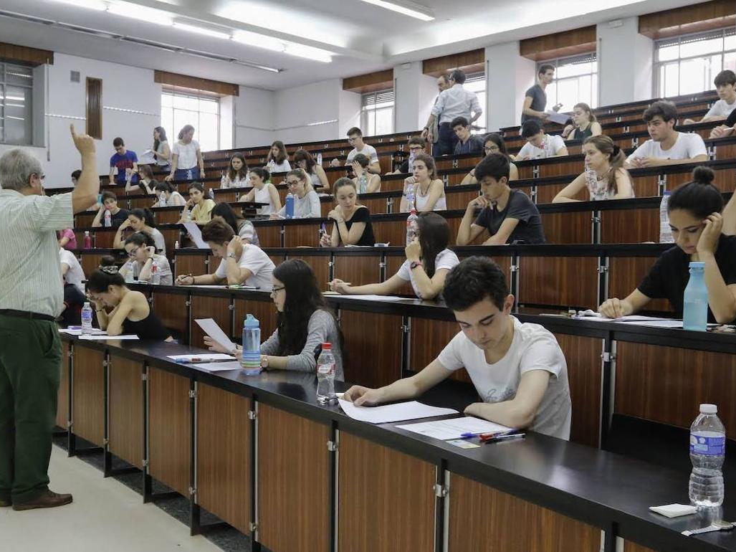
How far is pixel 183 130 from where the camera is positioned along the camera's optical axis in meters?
11.7

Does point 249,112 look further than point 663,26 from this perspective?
Yes

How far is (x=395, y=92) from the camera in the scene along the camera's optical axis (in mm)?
15137

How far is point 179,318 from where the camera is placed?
4859 mm

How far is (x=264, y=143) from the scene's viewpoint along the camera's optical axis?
17.8 metres

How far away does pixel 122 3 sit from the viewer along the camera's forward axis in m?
10.9

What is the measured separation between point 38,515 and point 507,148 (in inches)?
270

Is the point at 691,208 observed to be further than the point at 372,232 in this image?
No

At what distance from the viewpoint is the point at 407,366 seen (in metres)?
3.29

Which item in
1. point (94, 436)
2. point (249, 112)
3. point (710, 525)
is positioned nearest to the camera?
point (710, 525)

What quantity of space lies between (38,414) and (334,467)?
1650 millimetres

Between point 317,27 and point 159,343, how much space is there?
1036 cm

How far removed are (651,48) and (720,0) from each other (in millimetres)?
1241

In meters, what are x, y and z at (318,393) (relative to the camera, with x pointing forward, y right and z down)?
(2.38, -0.16, 0.38)

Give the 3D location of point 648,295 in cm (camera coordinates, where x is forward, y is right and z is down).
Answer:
(272, 102, 7)

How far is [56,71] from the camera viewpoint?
13884mm

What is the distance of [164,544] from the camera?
292cm

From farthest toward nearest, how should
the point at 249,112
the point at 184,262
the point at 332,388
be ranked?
the point at 249,112 > the point at 184,262 > the point at 332,388

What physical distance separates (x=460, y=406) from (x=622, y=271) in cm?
123

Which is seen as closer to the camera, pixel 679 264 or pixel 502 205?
pixel 679 264

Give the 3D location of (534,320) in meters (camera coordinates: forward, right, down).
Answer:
(2.70, 0.61, 0.16)

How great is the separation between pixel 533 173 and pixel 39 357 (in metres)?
4.63

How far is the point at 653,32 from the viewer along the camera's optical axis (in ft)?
38.2
